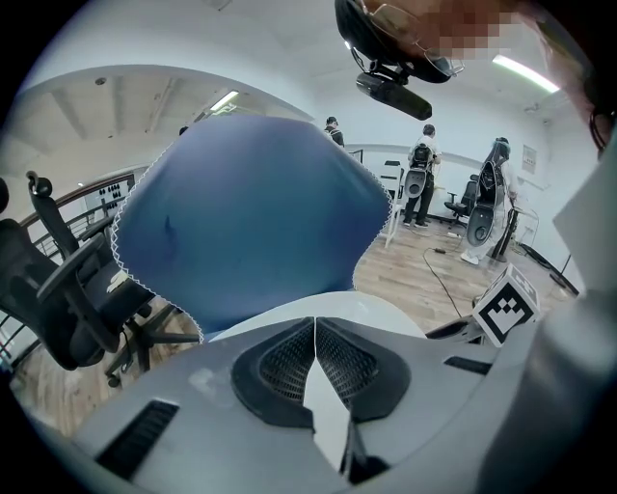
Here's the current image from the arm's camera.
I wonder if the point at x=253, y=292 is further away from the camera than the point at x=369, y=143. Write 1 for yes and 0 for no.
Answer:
0
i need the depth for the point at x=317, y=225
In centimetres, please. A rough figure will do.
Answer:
26
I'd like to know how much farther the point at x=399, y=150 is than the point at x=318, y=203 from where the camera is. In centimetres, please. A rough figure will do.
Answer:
221
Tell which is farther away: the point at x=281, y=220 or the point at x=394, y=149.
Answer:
point at x=394, y=149
